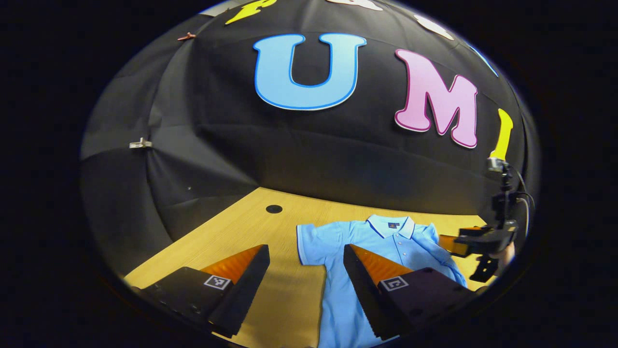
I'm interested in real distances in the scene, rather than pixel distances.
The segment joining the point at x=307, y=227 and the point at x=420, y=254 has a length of 13 inches.
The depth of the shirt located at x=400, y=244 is 13 inches.
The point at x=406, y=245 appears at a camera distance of 13 inches.
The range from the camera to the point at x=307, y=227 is 16 inches.
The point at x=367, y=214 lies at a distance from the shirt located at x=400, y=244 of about 7 inches.
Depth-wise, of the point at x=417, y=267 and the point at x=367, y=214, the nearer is the point at x=417, y=267.
